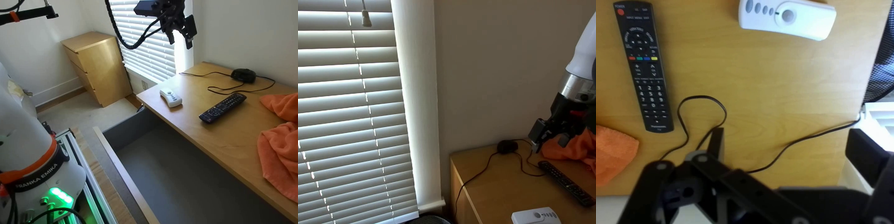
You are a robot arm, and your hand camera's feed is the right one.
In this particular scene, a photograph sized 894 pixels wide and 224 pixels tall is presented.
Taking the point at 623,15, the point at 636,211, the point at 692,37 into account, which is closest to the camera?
the point at 636,211

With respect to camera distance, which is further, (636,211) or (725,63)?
(725,63)

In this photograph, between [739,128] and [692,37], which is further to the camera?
[739,128]

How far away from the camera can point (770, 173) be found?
19.44 inches

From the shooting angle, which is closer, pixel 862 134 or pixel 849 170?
pixel 862 134

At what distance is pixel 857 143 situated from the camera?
0.146 meters

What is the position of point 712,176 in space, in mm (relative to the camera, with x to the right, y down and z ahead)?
(-14, 28, 98)

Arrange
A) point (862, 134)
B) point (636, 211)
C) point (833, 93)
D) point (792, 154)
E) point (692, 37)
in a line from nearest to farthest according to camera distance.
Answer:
1. point (636, 211)
2. point (862, 134)
3. point (692, 37)
4. point (833, 93)
5. point (792, 154)

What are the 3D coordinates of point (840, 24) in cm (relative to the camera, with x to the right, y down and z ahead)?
(14.0, -12.7, 33.7)

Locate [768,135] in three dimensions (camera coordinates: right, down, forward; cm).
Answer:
(4.5, 4.5, 43.9)

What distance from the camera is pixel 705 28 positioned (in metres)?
0.337

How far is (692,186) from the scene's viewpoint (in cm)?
11.4

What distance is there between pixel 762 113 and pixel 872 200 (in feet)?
1.102

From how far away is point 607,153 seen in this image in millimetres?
420

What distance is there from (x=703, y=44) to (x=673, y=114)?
141 mm

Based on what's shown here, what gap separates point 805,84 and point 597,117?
37.6 centimetres

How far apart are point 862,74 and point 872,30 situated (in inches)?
2.75

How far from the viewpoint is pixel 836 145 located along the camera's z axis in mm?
454

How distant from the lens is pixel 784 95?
396 millimetres

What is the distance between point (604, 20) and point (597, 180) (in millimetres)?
317

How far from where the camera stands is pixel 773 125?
0.428 m

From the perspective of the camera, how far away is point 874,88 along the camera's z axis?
0.785 meters

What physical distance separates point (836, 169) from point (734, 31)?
0.354m
